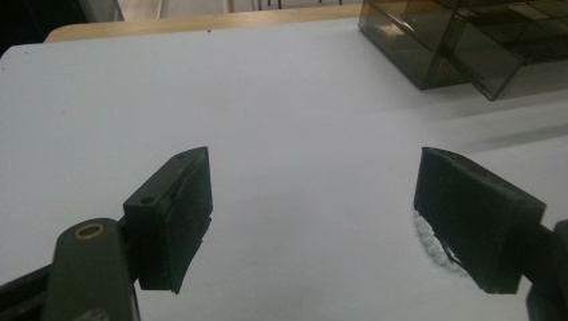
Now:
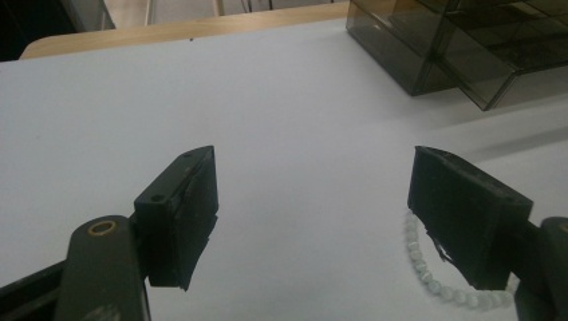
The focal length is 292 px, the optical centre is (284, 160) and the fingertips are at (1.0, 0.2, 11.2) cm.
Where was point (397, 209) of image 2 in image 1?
[403, 205]
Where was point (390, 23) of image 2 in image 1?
[402, 20]
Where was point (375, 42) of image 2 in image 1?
[387, 39]
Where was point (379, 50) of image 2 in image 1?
[390, 46]
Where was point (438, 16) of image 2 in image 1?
[449, 11]
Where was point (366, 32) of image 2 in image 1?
[378, 30]
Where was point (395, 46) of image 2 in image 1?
[407, 42]
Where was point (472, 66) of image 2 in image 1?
[481, 62]
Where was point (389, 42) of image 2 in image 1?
[400, 38]
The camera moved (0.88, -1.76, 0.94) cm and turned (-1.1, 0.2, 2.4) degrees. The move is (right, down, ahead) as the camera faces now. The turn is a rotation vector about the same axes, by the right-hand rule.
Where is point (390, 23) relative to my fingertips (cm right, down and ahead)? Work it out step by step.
Match in image 1: (402, 20)
Lens distortion: small
With the camera's turn undone = (402, 20) rotated by (1.1, -0.2, -2.4) degrees = (396, 8)
Shift in y = 8 - 23 = -15 px
Pixels from centre = 8 - 160 = -152 px
Depth = (focal length × move down - pixels from centre × move ahead) / shift = (292 × (-1.76) - (-152) × 0.94) / (-15) = (-513.92 - (-142.88)) / (-15) = -371.04 / (-15) = 24.7 cm
Right of the camera ≈ 9.1 cm
Down from the camera ≈ -11.8 cm
Offset = (right, down, depth) - fingertips = (9.1, -11.8, 24.7) - (1.0, 0.2, 11.2) = (8.1, -12.0, 13.5) cm
Would closing now pinch that exact spot? no
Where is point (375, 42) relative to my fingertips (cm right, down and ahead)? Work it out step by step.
Match in image 1: (387, 39)
Lens distortion: small
With the camera's turn undone = (387, 39) rotated by (1.1, -0.2, -2.4) degrees = (381, 28)
Shift in y = 28 - 42 = -14 px
Pixels from centre = 28 - 160 = -132 px
Depth = (focal length × move down - pixels from centre × move ahead) / shift = (292 × (-1.76) - (-132) × 0.94) / (-14) = (-513.92 - (-124.08)) / (-14) = -389.84 / (-14) = 27.8 cm
Right of the camera ≈ 8.8 cm
Down from the camera ≈ -11.4 cm
Offset = (right, down, depth) - fingertips = (8.8, -11.4, 27.8) - (1.0, 0.2, 11.2) = (7.8, -11.6, 16.6) cm
Would closing now pinch that exact spot? no
